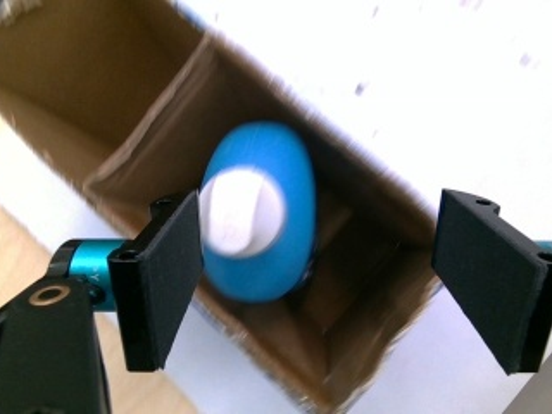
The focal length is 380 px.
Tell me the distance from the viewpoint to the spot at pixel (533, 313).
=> 6.9 centimetres
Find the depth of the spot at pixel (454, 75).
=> 32.2 centimetres
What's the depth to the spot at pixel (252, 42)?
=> 35.0 centimetres
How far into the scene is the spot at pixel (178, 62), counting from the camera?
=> 30.9 centimetres
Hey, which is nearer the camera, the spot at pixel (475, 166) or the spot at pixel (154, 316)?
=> The spot at pixel (154, 316)
